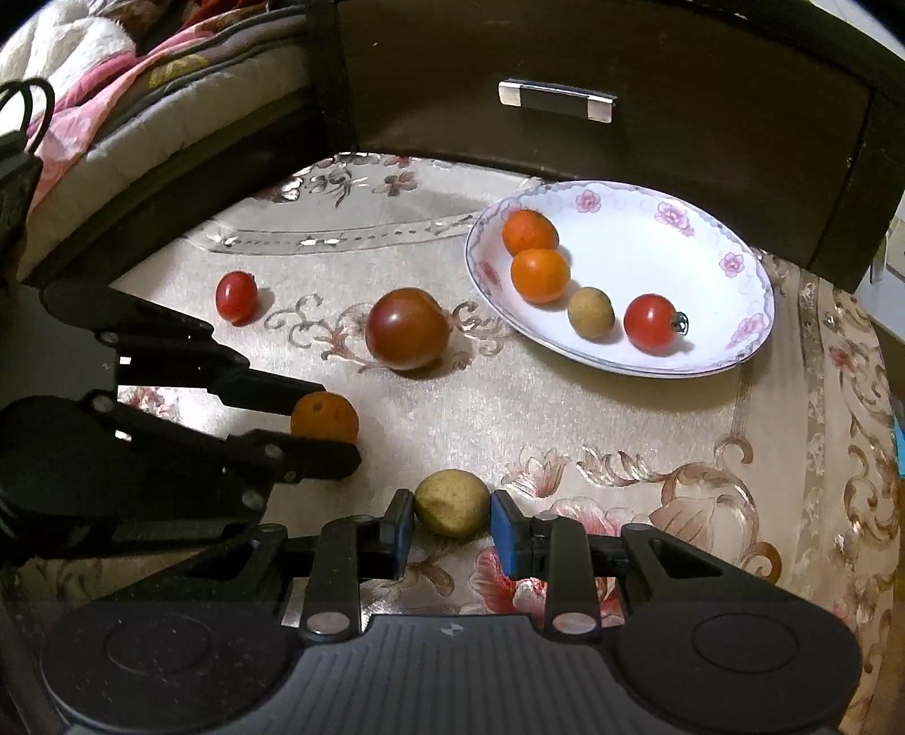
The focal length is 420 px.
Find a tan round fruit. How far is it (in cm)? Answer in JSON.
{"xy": [451, 502], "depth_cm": 13.4}
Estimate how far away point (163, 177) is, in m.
0.281
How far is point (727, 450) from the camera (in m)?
0.169
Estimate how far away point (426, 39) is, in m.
0.260
